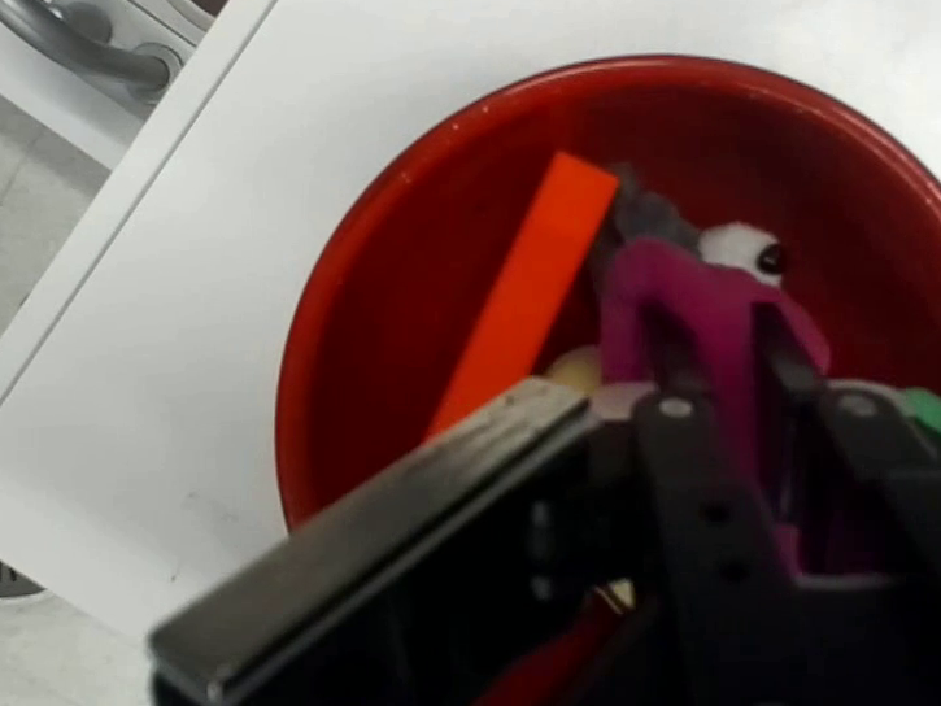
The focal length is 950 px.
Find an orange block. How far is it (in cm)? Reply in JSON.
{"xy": [579, 188], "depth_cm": 19.7}
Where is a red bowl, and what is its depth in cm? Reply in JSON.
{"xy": [740, 143], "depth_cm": 21.9}
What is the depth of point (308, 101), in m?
0.244
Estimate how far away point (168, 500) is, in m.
0.255
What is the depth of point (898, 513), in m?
0.098
